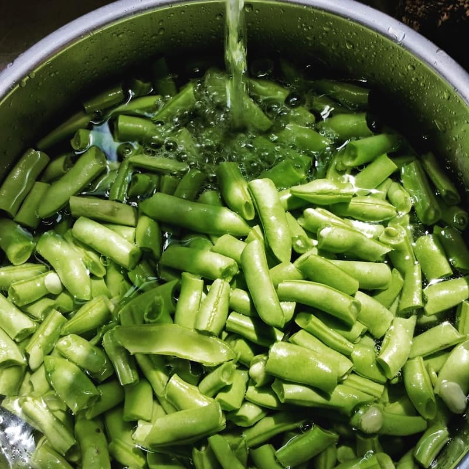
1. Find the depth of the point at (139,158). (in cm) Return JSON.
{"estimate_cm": 39.7}
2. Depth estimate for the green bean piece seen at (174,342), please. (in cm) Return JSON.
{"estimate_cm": 33.7}
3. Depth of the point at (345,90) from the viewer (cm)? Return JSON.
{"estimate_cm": 41.1}
